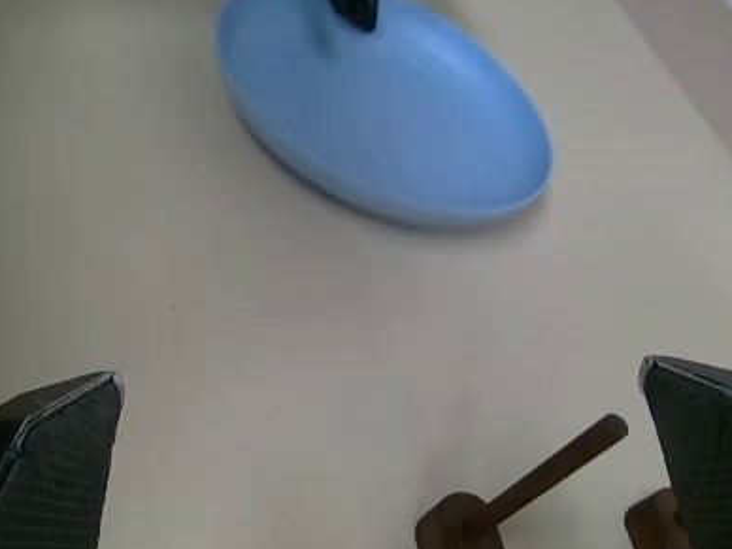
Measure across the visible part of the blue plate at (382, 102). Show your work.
Real size: about 18.3 cm
Edge pixels: (219, 21), (545, 184)
Size in the image = sqrt((545 - 219)^2 + (184 - 21)^2) = 364 px
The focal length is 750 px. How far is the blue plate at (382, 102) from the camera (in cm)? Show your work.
Distance = focal length * real size / size in the image = 750 * 18.3 / 364 = 37.7 cm
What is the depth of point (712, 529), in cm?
8.6
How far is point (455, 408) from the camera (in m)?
0.305
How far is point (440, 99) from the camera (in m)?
0.420
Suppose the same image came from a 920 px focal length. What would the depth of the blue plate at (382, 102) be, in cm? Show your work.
Distance = focal length * real size / size in the image = 920 * 18.3 / 364 = 46.3 cm
